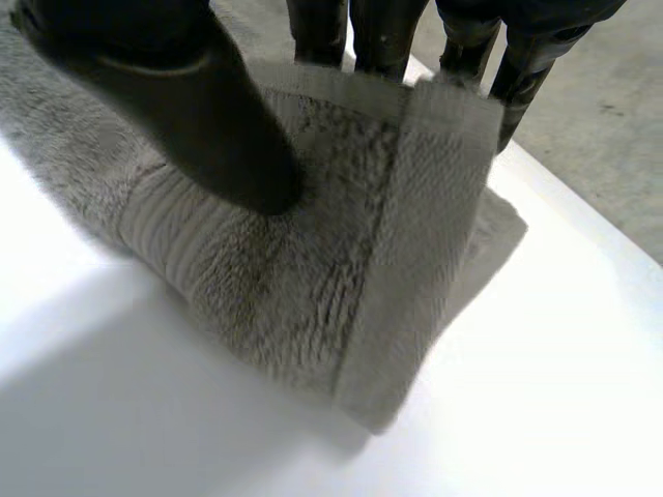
- Let me know whether the point at (557, 474) is farther from the camera than 40 centimetres.
Options: Yes | No
- No
- The point at (487, 300) — depth?
Options: 17.3 centimetres | 34.3 centimetres | 12.3 centimetres | 24.4 centimetres
- 24.4 centimetres
- camera to the point at (559, 287) distance pls
Options: 32.0 centimetres | 18.8 centimetres
- 32.0 centimetres
- Next: the point at (657, 397) or the point at (427, 20), which is closer to the camera?
Options: the point at (427, 20) | the point at (657, 397)
- the point at (657, 397)
- As seen in the photo, which lies farther from the camera: the point at (618, 86) or the point at (491, 301)?
Options: the point at (618, 86) | the point at (491, 301)
- the point at (618, 86)
